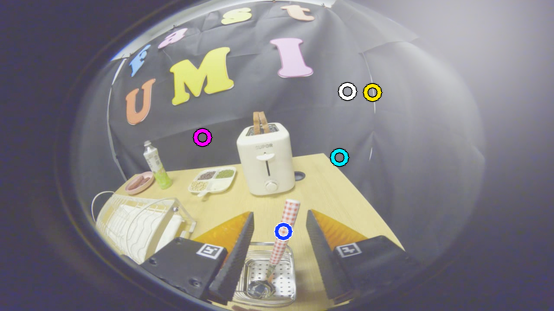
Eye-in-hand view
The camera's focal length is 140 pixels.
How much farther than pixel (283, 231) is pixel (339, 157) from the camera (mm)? roughly 570mm
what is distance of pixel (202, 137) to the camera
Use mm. roughly 578mm
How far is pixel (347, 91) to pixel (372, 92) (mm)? roughly 165mm
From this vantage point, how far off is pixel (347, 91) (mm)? roughly 543mm
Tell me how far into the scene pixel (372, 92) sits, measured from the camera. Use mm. roughly 533mm
